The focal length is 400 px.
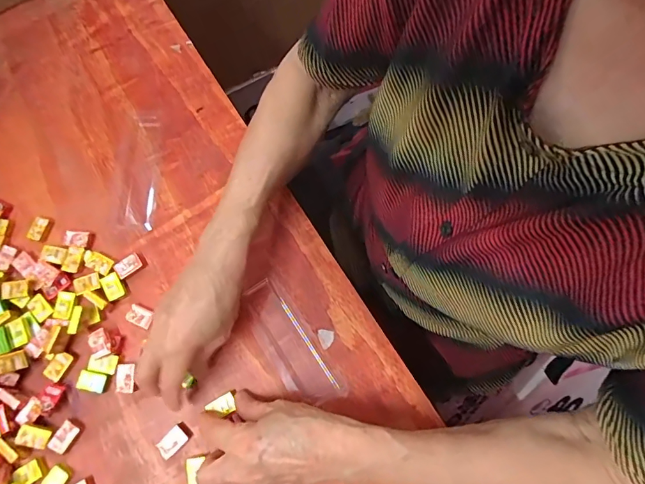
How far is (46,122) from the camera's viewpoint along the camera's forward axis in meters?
0.455

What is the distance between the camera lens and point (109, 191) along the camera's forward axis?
42.6 centimetres

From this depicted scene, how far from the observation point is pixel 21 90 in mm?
467

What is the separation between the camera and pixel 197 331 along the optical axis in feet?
1.020

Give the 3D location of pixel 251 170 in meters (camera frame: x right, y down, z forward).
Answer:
(-0.062, -0.062, 0.350)

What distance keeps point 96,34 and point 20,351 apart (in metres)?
0.367

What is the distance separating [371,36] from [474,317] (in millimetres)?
236

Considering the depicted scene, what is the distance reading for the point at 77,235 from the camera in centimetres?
40.7

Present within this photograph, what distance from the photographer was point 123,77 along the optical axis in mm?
464

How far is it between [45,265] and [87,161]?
122 mm

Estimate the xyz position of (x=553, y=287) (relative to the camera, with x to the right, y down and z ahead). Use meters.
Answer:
(0.150, 0.030, 0.259)

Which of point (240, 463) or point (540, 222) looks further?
point (240, 463)

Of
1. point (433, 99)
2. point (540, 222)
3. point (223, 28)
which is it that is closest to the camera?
point (540, 222)

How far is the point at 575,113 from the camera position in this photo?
20.9cm

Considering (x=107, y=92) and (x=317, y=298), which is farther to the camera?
(x=107, y=92)

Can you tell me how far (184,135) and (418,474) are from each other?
392mm

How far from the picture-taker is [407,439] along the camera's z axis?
0.979 feet

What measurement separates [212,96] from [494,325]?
14.70 inches

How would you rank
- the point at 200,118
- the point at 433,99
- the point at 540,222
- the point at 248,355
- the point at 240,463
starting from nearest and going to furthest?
the point at 540,222
the point at 433,99
the point at 240,463
the point at 248,355
the point at 200,118

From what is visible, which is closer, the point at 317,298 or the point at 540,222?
the point at 540,222

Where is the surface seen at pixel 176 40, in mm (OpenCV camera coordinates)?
(-173, -238, 473)

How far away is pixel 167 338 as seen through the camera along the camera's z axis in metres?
0.312

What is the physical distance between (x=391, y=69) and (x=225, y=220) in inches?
6.87
